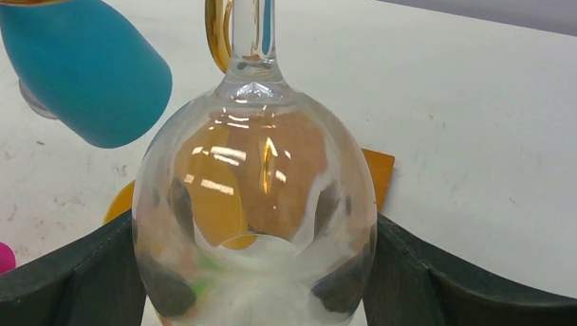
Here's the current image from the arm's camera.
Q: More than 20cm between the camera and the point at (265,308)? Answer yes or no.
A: No
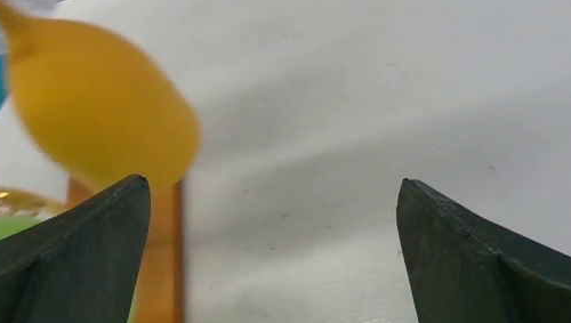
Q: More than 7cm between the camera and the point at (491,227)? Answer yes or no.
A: Yes
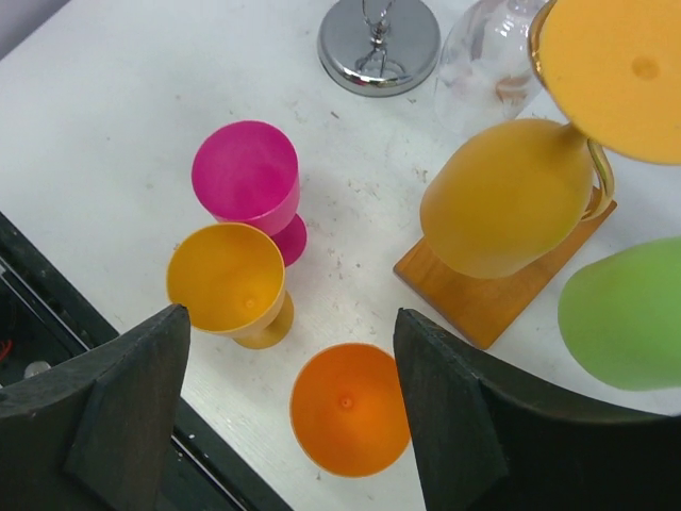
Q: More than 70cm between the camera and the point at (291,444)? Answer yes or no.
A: No
